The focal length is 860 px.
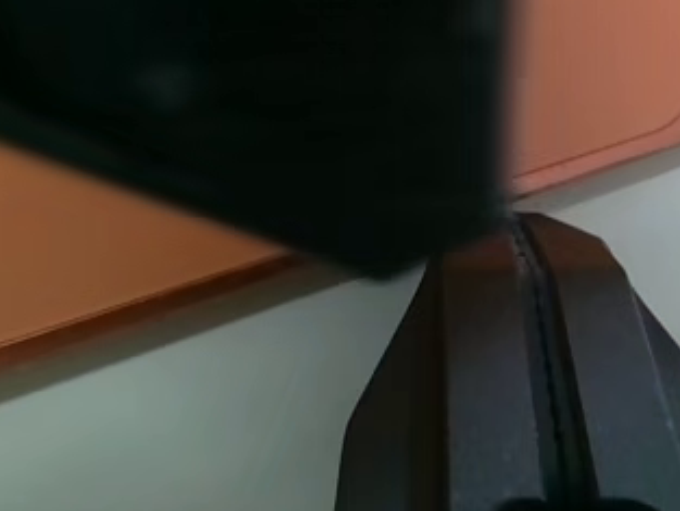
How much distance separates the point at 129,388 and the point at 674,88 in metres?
0.072

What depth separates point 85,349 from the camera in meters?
0.088

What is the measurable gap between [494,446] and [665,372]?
1.7cm

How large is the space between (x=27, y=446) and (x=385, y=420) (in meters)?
0.043

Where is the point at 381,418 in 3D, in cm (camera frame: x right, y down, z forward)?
(0.3, 1.3, 6.9)

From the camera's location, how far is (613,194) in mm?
107

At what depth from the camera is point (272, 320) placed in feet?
0.306

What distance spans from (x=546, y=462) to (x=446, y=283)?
0.019m

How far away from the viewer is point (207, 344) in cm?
9.2

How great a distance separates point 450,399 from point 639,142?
0.171ft

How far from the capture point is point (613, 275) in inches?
2.90

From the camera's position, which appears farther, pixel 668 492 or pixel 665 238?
pixel 665 238

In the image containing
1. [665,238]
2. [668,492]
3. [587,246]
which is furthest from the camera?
[665,238]

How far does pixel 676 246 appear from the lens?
11.1cm

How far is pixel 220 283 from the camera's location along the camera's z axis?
0.091 meters

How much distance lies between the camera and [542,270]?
7.7cm

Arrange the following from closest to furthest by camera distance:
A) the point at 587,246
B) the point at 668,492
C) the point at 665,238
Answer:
the point at 668,492
the point at 587,246
the point at 665,238

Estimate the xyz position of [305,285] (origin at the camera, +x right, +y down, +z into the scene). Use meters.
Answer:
(-0.003, 0.003, 0.092)

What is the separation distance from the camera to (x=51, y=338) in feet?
0.289

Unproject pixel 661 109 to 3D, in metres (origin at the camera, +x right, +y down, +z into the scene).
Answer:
(0.040, -0.018, 0.102)
